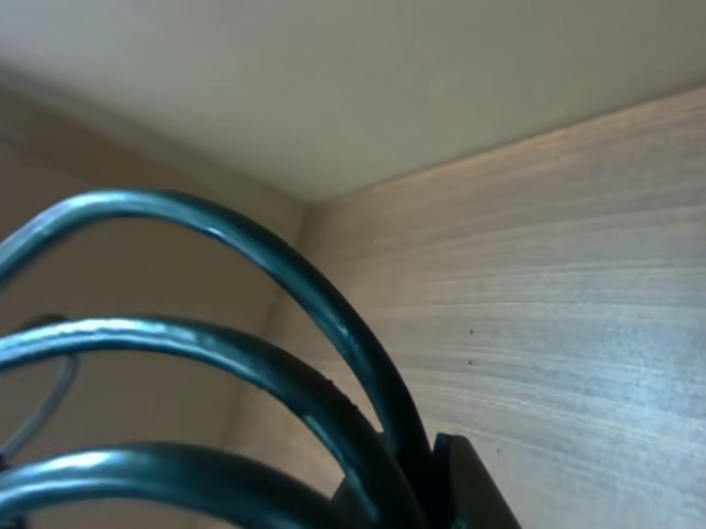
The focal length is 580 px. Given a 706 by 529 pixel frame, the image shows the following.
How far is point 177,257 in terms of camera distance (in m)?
1.004

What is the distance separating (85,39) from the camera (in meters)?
0.714

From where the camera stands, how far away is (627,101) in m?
0.434

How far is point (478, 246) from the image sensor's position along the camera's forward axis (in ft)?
1.814

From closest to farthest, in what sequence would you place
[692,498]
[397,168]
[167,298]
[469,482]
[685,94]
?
[469,482], [692,498], [685,94], [397,168], [167,298]

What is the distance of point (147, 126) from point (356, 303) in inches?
19.05

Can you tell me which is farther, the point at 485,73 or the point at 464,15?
the point at 485,73

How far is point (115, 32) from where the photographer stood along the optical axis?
0.666 metres

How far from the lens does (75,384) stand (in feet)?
3.056

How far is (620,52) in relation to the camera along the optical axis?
386 mm

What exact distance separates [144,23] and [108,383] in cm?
57.0

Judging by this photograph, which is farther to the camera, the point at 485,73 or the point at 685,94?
the point at 485,73

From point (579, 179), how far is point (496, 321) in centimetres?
13.9

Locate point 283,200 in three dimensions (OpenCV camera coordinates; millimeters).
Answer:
(-122, -117, 1072)

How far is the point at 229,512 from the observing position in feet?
0.219

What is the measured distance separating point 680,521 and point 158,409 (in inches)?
33.44

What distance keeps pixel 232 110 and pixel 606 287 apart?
0.550 meters

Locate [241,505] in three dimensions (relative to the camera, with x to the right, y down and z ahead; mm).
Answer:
(-12, 27, 67)

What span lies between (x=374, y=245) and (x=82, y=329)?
26.65 inches

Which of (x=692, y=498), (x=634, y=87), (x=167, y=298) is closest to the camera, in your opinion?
(x=692, y=498)

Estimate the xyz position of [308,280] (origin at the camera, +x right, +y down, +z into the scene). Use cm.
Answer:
(-0.7, 0.3, 10.0)

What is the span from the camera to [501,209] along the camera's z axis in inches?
21.32

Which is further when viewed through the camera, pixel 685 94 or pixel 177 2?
pixel 177 2
